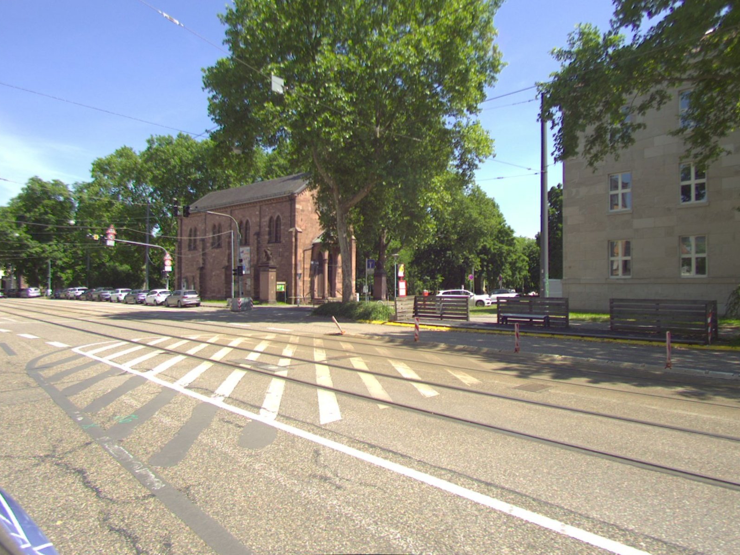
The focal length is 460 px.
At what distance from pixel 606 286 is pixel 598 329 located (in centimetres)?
1030

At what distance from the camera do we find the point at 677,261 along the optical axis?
22.5 meters

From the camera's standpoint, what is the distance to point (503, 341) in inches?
503

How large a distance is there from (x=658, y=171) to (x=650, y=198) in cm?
128

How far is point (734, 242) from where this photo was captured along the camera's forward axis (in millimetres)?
20988

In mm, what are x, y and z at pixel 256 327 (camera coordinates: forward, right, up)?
(16079, -3960, -1678)

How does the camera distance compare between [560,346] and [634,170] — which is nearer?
[560,346]

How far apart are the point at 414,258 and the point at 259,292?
2978cm

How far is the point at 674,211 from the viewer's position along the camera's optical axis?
74.2ft

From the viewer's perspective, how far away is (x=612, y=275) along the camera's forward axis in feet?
80.3

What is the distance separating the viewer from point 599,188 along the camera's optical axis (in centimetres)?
2511

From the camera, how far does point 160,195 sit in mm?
61505

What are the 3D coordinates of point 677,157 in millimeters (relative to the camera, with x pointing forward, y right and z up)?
(22559, 15057, 5709)

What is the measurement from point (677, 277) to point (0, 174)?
98.9 ft

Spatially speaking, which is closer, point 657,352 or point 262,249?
point 657,352

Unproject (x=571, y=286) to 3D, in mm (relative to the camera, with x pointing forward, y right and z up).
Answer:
(25981, 11386, -504)

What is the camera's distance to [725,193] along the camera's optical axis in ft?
69.7

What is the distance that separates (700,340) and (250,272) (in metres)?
36.9

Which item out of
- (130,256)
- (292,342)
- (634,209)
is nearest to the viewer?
(292,342)

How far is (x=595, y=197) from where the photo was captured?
2523cm

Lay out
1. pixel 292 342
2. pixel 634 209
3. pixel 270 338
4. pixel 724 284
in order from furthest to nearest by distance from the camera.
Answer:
pixel 634 209 > pixel 724 284 > pixel 270 338 > pixel 292 342

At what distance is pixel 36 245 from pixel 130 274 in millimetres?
17092

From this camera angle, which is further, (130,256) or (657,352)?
(130,256)
